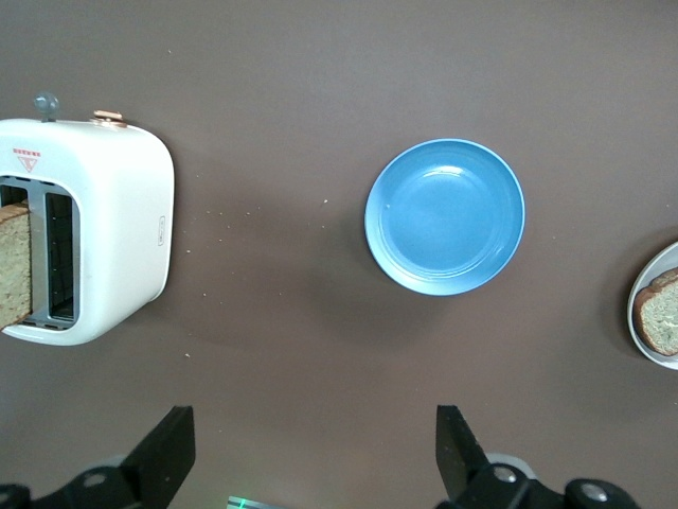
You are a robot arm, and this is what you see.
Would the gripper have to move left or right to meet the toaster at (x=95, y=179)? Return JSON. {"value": "left"}
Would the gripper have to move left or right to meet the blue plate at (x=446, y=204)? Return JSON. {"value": "right"}
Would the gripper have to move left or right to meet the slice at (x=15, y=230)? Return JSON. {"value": "left"}
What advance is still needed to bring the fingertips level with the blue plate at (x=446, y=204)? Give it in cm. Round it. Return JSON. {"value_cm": 37}
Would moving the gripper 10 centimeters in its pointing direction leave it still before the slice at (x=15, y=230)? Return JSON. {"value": true}
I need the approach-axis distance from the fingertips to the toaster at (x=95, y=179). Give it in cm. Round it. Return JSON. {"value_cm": 22}
